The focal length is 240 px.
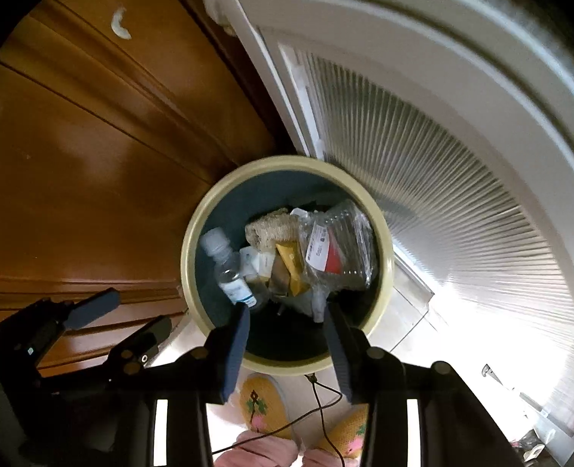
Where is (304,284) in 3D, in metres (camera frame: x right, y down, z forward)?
(0.024, 0.072, 0.325)

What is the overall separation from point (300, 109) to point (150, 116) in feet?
0.39

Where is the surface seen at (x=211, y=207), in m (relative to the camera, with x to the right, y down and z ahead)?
(-0.090, -0.032, 0.271)

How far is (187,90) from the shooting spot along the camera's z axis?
0.504ft

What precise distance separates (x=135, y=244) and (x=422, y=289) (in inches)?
16.38

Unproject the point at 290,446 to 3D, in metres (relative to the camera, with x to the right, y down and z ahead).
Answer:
(0.007, 0.444, 0.338)

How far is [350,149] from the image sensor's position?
7.17 inches

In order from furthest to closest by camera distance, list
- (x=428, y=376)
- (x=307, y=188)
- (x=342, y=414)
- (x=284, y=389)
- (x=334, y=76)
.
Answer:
1. (x=284, y=389)
2. (x=342, y=414)
3. (x=307, y=188)
4. (x=334, y=76)
5. (x=428, y=376)

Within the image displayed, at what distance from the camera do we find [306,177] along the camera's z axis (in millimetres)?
261

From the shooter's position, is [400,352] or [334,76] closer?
[334,76]

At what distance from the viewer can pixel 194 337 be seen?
0.51 metres

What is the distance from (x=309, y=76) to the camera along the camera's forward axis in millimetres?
117

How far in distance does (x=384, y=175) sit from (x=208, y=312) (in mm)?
242

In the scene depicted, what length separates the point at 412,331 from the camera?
1.331 ft

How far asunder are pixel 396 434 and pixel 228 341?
7.0cm

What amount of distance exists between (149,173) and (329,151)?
6.89 inches

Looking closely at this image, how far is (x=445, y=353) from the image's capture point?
1.221 ft

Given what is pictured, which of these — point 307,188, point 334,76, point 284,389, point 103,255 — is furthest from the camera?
point 284,389

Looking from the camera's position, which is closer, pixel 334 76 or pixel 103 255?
pixel 334 76

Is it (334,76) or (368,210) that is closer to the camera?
(334,76)

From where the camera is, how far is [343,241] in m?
0.27

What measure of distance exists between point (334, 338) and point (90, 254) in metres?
0.24

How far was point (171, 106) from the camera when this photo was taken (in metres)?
0.15
